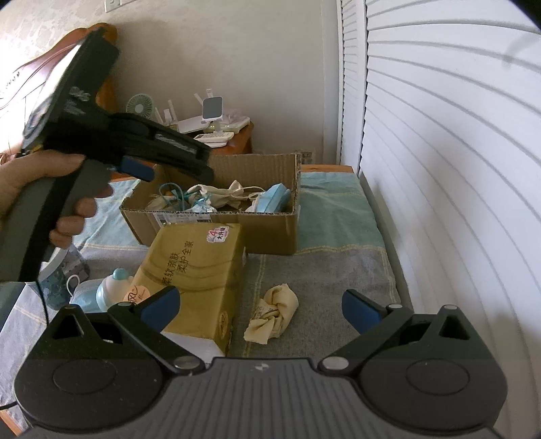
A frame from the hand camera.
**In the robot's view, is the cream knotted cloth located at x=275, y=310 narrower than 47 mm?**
yes

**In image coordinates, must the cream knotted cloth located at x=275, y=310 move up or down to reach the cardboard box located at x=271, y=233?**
up

